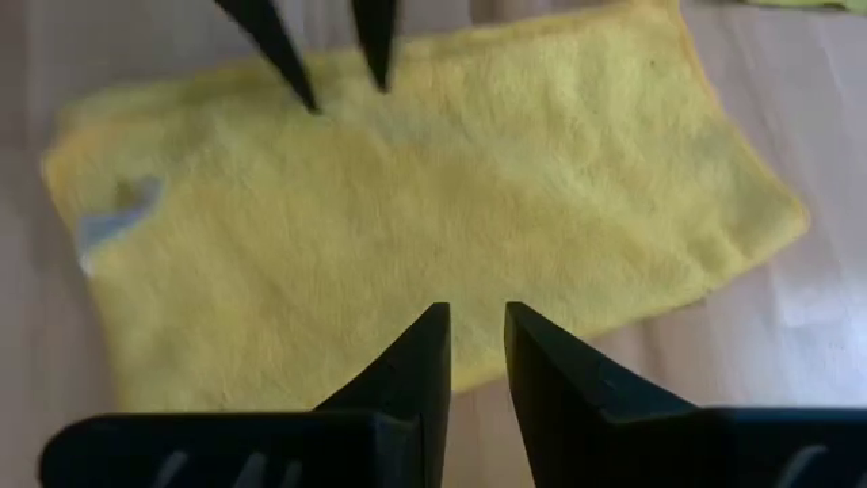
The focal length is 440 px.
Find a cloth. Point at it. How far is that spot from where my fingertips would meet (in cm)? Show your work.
Where the fingertips would meet: pixel (481, 320), depth ~ 10.9 cm
Cloth: pixel (549, 180), depth ~ 19.8 cm
Ahead = object depth - fingertip depth = 19.8 - 10.9 = 8.9 cm
Right of the fingertips ~ 3.9 cm
Down from the fingertips ~ -4.8 cm
Distance = sqrt(ahead**2 + right**2 + down**2) = sqrt(8.9**2 + 3.9**2 + (-4.8)**2) = 10.8 cm
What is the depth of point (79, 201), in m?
0.155
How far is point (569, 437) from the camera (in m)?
0.067
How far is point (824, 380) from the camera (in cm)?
20.8
